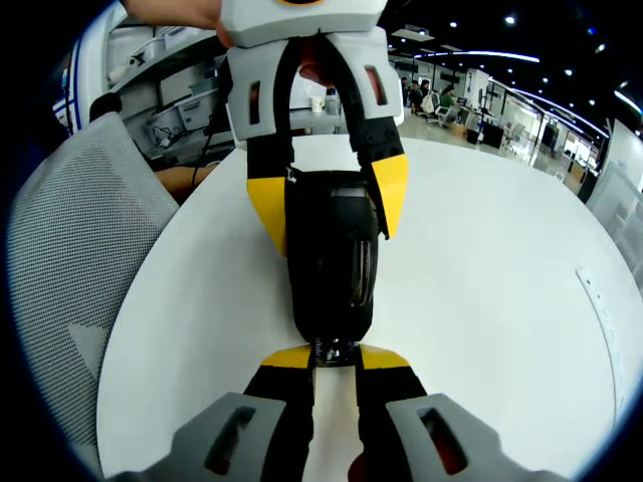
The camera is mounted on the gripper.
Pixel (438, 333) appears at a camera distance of 5.1 in.
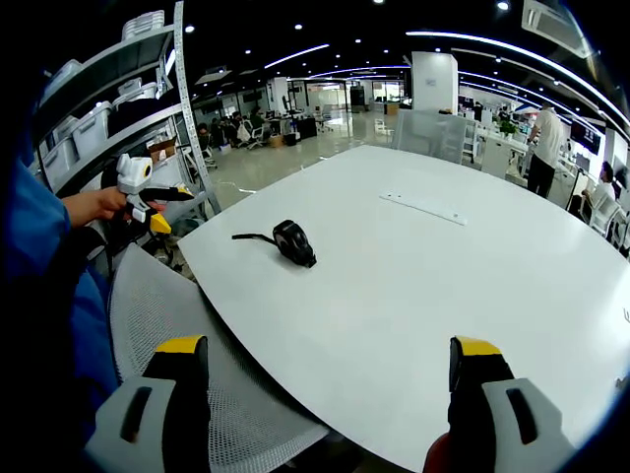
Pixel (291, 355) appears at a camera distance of 11.8 in.
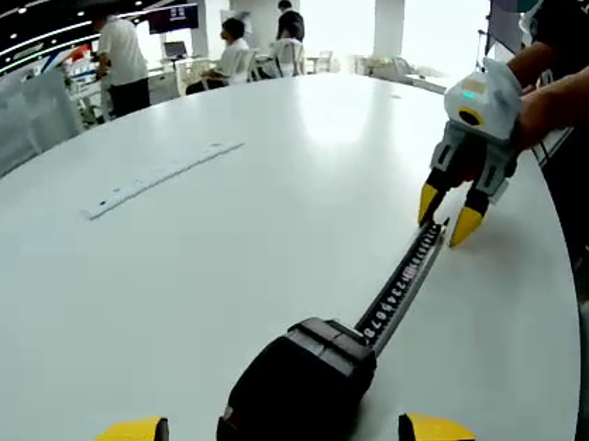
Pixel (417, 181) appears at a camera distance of 17.6 in.
